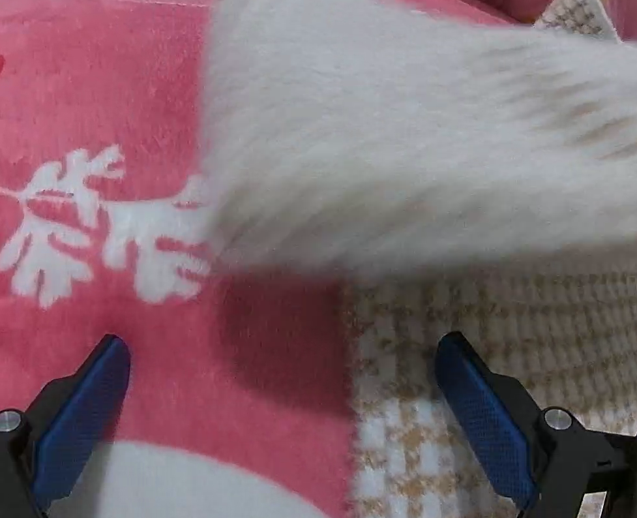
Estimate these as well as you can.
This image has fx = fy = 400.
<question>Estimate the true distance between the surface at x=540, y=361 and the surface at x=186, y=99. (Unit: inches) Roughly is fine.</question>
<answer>about 7 in</answer>
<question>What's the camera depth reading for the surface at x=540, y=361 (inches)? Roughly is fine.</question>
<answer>about 5 in</answer>
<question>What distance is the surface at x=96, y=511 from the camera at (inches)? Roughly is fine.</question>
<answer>about 3 in</answer>
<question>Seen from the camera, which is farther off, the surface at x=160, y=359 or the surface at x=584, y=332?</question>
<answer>the surface at x=584, y=332</answer>
